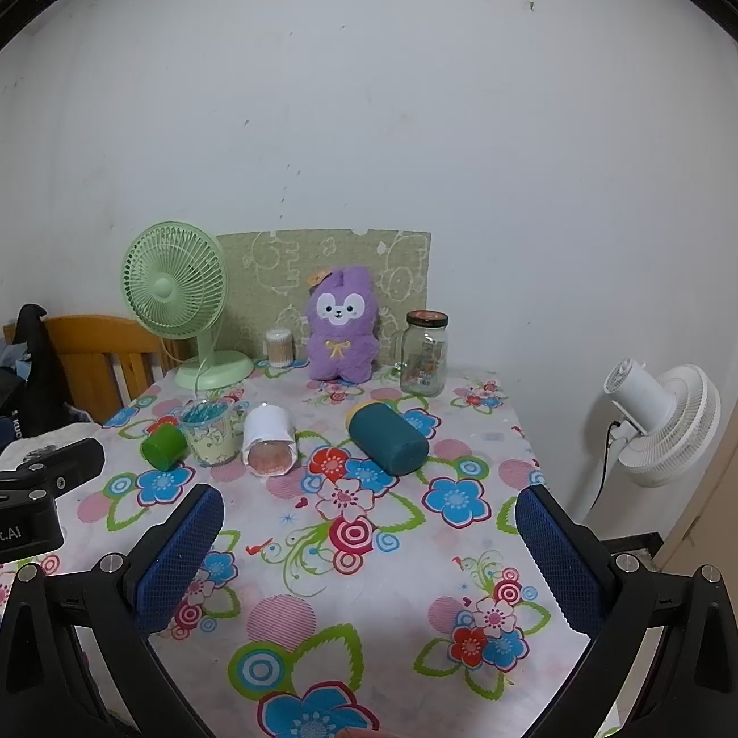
Two claims: the white fan is to the left of the plush, or the white fan is to the right of the plush, from the camera's view. Which direction appears in the true claim: right or left?
right
For a loop over y counting down from height-1 in top-left-origin pixel coordinates, which is reached first, the white fan or the plush?
the white fan
Which is horizontally closer to the image's left edge, the white fan or the plush?
the plush
